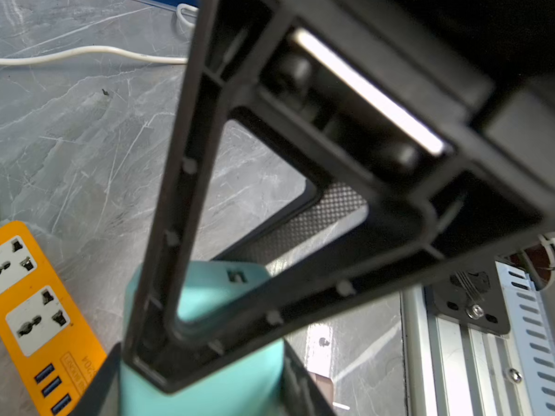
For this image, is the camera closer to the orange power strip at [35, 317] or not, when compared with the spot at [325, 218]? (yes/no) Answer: No
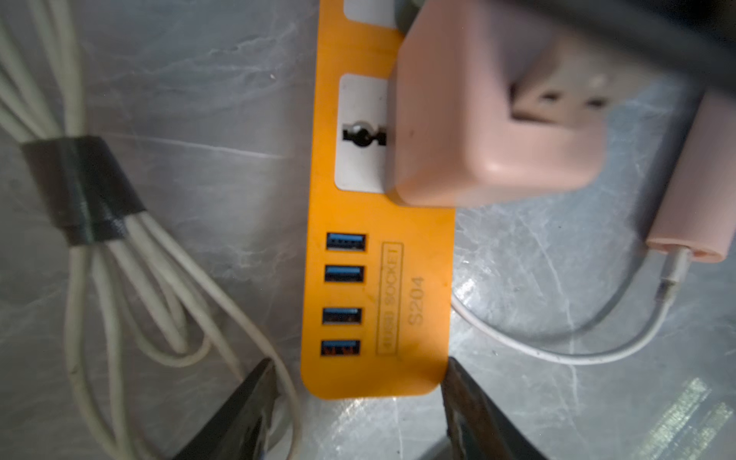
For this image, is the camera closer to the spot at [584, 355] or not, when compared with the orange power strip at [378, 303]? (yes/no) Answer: No
